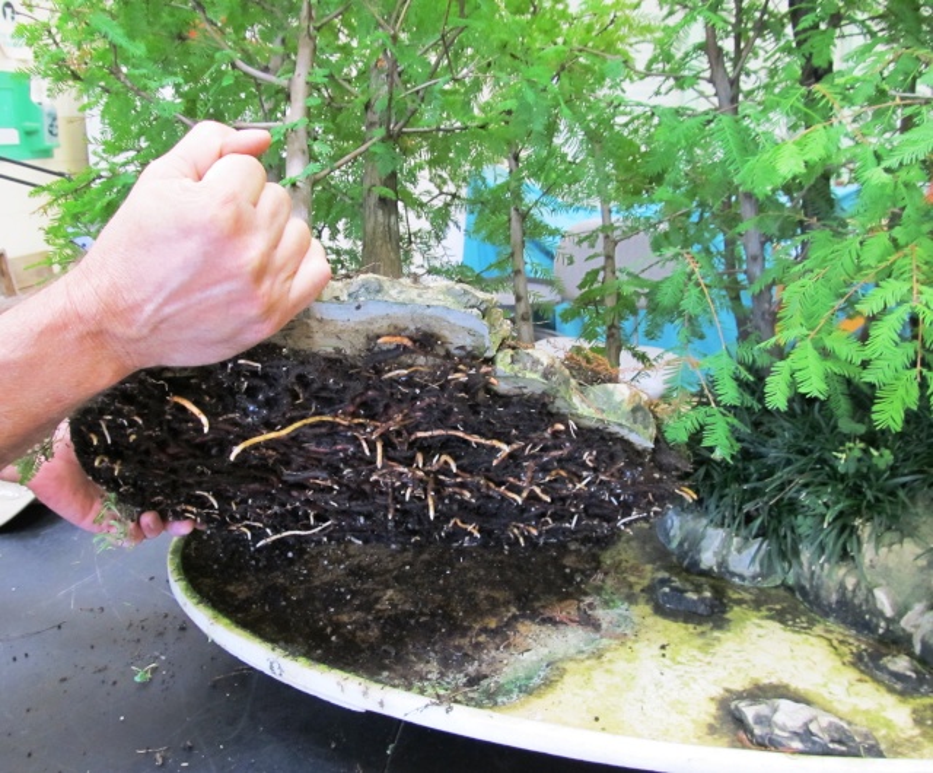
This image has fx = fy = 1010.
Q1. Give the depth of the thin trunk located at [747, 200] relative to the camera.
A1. 660 mm.

